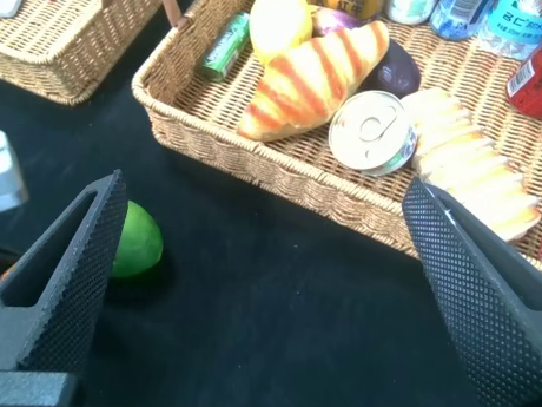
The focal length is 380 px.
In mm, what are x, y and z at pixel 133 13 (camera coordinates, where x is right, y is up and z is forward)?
(-156, 215, 422)

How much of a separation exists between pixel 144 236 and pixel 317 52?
0.21 meters

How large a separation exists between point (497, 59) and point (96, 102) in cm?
42.1

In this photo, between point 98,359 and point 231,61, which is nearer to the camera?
point 98,359

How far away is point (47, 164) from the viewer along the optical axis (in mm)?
370

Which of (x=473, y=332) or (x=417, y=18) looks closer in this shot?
(x=473, y=332)

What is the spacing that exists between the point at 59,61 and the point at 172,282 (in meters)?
0.24

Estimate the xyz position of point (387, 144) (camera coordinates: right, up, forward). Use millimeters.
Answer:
(93, 47, 318)

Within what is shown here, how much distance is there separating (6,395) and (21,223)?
0.35 metres

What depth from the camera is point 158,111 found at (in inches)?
12.69

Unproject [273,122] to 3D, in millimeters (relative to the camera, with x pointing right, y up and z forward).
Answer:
(2, 71, 337)

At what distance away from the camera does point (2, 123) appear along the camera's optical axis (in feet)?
1.28

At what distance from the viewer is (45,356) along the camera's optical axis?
0.07m

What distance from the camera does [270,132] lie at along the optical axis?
13.64 inches

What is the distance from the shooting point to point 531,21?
14.30 inches

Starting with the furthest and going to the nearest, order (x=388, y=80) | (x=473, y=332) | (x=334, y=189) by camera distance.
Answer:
(x=388, y=80)
(x=334, y=189)
(x=473, y=332)

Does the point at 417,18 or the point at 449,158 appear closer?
the point at 449,158

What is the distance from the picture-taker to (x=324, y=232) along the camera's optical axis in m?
0.34

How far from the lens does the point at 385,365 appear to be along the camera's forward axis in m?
0.30

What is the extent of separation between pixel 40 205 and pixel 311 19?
1.086 ft

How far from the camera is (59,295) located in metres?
0.08

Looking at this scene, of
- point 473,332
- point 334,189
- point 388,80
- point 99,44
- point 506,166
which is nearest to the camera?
point 473,332

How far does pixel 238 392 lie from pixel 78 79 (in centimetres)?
34.1
